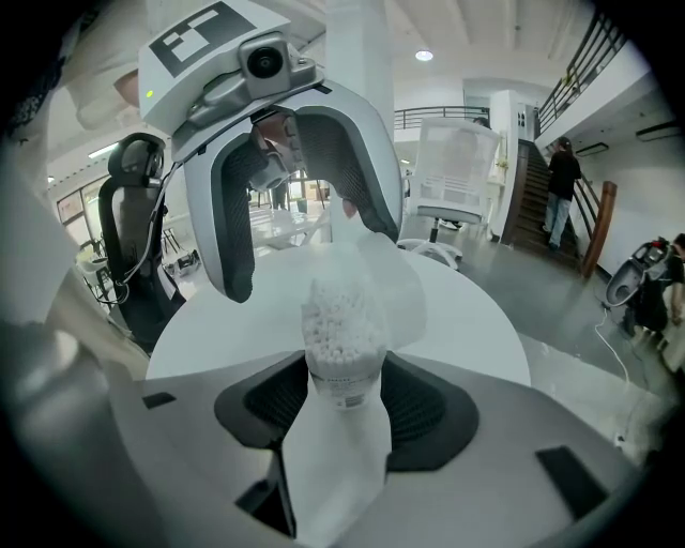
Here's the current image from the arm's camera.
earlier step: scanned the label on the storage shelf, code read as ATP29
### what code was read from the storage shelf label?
ATP29

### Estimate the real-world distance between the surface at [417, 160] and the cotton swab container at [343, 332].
roughly 97 cm

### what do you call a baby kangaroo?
a joey

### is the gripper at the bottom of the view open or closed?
it's partly open, with its jaws on either side of the clear container.

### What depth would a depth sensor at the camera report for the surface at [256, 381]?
roughly 6 cm

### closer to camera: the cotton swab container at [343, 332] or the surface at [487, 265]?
the cotton swab container at [343, 332]

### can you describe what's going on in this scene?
it's a fisheye view of a bright indoor space, with gripper jaws around a clear container of small white-tipped sticks near a round white table. another gripper-like device with a camera is just beyond it. there are office chairs behind, and a person in a black top is on the stairs to the right.

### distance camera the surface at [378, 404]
roughly 12 cm

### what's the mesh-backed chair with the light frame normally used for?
it's normally used for sitting on, like at a desk or table.

